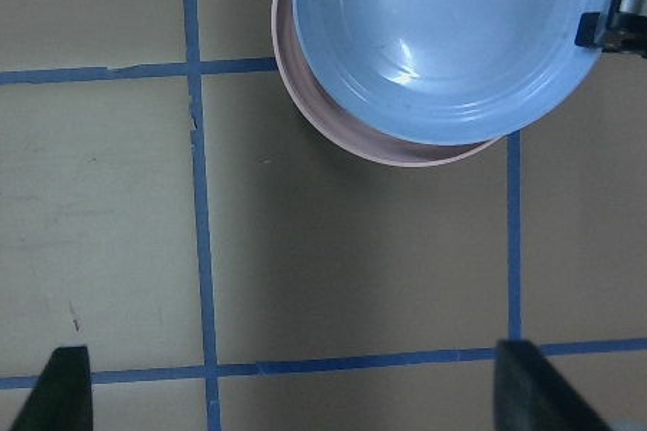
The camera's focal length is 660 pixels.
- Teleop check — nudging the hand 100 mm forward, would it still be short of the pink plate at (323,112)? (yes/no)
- Yes.
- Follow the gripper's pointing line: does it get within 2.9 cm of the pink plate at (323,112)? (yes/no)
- No.
